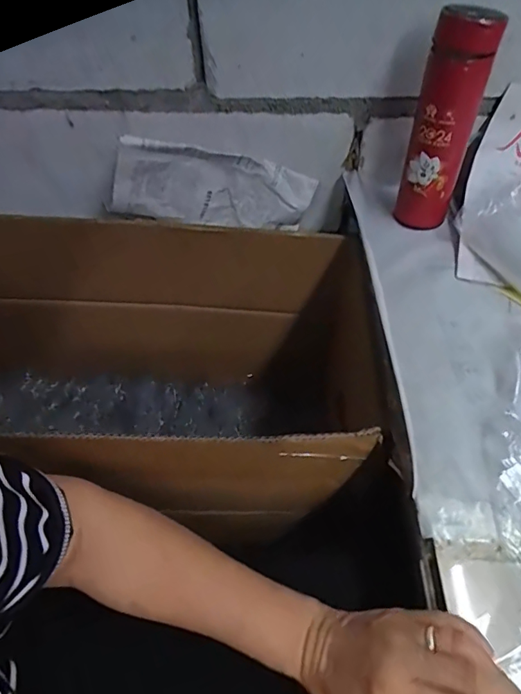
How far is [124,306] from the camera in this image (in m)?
0.75

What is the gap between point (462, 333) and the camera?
489 mm

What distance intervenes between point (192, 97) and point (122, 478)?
524 millimetres

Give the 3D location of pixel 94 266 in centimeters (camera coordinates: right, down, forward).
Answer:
(-25.9, -12.5, 73.4)

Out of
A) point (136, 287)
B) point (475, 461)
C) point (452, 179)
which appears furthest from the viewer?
point (136, 287)

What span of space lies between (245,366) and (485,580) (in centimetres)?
58.5

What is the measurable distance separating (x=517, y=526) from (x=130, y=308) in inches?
23.40

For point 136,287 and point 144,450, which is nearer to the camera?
point 144,450

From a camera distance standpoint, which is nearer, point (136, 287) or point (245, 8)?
point (245, 8)

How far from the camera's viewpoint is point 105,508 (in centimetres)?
34.6

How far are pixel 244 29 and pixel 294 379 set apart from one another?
21.42 inches

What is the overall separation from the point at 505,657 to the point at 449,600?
0.142ft

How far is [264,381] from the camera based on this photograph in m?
0.88

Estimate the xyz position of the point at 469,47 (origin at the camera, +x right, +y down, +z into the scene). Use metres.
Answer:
(0.209, -0.299, 0.472)

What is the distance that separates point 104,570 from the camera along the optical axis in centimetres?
34.5

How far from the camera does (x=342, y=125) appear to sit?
0.65 m

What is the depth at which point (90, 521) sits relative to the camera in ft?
1.11

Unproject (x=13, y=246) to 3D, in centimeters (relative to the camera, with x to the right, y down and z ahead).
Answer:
(-35.1, -14.3, 67.1)

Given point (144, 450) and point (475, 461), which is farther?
point (144, 450)

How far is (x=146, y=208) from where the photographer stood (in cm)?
65.9

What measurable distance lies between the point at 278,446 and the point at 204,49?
54.2cm

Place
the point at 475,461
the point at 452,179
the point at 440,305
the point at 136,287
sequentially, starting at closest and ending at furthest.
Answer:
the point at 475,461
the point at 440,305
the point at 452,179
the point at 136,287

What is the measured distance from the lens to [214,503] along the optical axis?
0.52 metres
